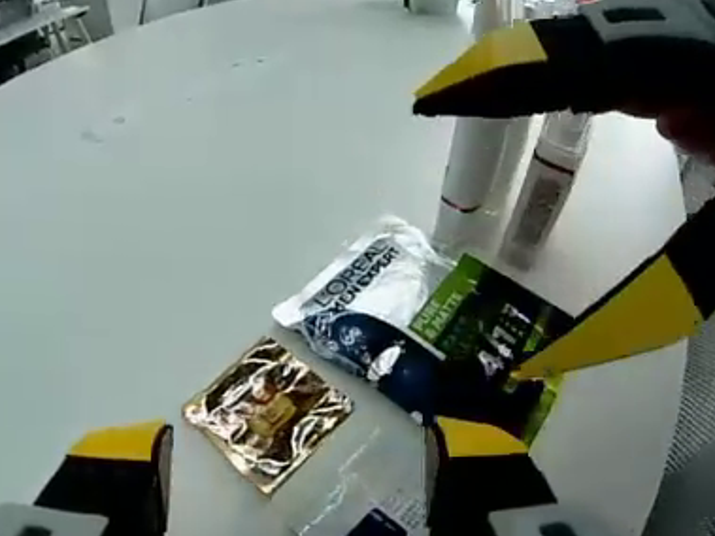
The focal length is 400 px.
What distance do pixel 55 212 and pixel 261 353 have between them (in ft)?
0.78

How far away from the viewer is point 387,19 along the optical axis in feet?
2.47

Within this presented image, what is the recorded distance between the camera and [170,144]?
34.8cm

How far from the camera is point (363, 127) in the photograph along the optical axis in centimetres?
38.3

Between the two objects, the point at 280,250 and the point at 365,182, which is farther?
the point at 365,182

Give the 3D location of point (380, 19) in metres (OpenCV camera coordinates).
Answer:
(0.073, -0.536, 0.753)

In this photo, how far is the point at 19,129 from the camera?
0.39 meters

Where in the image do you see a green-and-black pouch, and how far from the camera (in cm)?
(482, 338), 21.9 cm

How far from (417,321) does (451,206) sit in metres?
0.08

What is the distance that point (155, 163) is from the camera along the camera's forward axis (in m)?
0.33

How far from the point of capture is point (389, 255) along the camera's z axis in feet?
0.85

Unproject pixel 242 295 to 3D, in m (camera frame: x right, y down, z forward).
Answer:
(-0.069, 0.017, 0.233)

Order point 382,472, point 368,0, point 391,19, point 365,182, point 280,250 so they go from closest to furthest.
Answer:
1. point 382,472
2. point 280,250
3. point 365,182
4. point 391,19
5. point 368,0

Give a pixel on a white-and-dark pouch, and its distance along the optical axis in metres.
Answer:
[357, 301], 0.232 metres

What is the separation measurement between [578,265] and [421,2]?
851mm

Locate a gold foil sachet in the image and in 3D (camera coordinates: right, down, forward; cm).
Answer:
(266, 414), at (-4.2, 7.3, 18.5)

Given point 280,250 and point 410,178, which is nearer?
point 280,250

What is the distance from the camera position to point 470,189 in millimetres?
240

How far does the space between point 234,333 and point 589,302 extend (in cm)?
23.7

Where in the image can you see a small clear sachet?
(372, 519)

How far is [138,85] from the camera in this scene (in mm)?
461

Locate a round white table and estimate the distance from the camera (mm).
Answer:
[48, 227], 259 mm
